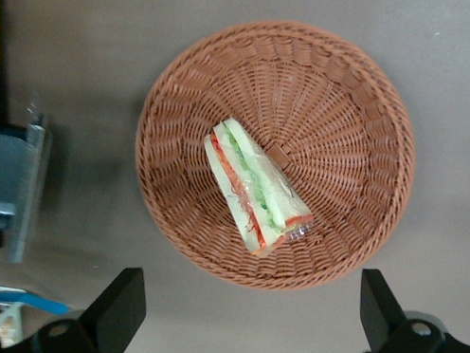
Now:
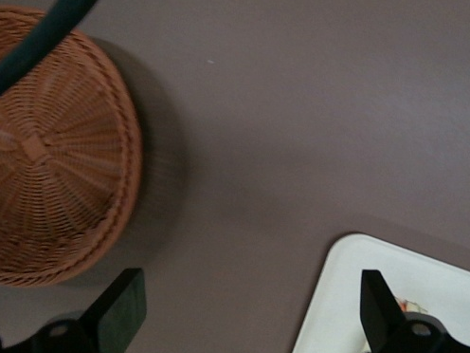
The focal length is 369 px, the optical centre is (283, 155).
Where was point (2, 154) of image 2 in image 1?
hidden
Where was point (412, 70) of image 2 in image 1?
out of view
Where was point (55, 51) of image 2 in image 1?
[276, 60]
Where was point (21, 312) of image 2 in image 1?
[276, 306]
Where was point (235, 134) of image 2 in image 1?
[468, 101]
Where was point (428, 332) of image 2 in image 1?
on the gripper
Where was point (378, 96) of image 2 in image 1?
out of view
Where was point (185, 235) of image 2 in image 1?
[428, 205]
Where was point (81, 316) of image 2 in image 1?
on the gripper
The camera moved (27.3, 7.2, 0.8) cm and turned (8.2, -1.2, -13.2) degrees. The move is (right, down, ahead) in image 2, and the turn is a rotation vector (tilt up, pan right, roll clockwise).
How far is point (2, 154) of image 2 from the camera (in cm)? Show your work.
In image 1: hidden, so can't triangulate
Estimated depth ≈ 42.4 cm
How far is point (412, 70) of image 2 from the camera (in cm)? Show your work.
In image 1: out of view, so can't triangulate
Estimated depth ≈ 37.5 cm
